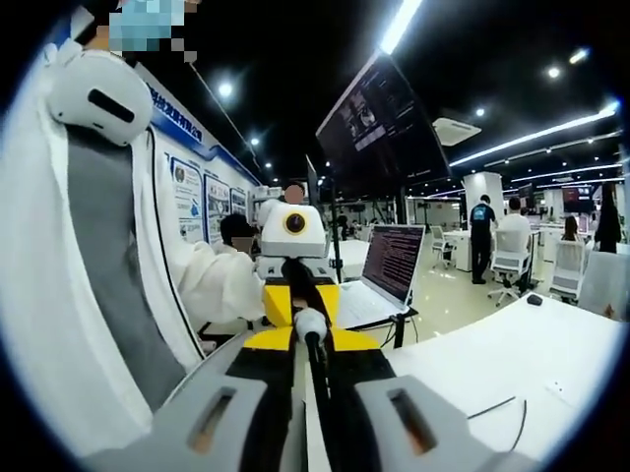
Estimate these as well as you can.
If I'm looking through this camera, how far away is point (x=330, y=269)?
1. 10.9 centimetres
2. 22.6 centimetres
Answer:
2
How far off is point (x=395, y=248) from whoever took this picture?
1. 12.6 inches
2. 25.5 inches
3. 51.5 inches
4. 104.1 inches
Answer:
2
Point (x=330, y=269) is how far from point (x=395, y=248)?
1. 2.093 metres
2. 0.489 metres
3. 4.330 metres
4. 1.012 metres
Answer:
2
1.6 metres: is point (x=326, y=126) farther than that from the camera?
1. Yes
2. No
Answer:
2
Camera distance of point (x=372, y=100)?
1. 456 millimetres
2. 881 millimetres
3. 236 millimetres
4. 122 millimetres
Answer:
1
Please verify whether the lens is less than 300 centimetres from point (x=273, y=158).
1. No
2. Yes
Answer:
1
